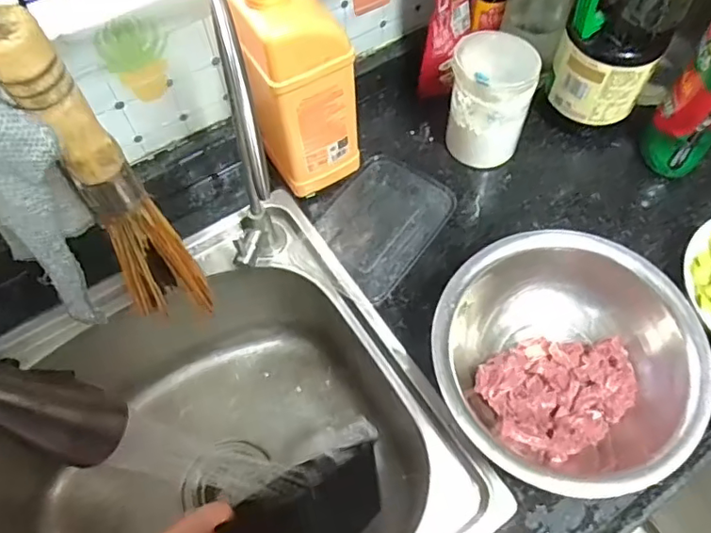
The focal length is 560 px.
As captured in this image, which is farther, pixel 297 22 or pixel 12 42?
pixel 297 22

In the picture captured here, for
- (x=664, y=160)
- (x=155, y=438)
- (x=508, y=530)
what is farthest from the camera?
(x=155, y=438)

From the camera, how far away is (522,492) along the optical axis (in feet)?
1.57

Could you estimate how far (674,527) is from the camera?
3.418ft

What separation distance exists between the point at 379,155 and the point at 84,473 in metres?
0.50

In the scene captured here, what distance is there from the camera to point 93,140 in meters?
0.31

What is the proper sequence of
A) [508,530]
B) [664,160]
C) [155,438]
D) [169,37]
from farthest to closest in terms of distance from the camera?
[155,438], [664,160], [169,37], [508,530]

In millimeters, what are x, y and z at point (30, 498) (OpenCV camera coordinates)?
(-358, 257, 636)

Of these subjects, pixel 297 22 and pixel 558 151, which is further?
pixel 558 151

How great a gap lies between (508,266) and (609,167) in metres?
0.22

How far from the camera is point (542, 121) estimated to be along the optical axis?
667 mm

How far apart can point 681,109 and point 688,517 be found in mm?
784

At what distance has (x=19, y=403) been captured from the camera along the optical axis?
0.988 ft

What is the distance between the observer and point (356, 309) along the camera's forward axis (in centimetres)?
57.4

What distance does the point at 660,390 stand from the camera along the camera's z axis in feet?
1.59

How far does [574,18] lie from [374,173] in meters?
0.26

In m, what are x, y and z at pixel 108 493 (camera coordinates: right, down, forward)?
(-0.285, 0.264, 0.664)

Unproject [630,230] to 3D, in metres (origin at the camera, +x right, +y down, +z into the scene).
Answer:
(0.301, -0.040, 0.604)

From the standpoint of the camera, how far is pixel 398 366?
54.4 cm

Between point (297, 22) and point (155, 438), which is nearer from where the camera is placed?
point (297, 22)

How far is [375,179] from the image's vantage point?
0.63 meters

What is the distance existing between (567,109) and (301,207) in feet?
1.05

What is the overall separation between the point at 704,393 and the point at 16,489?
0.69 m
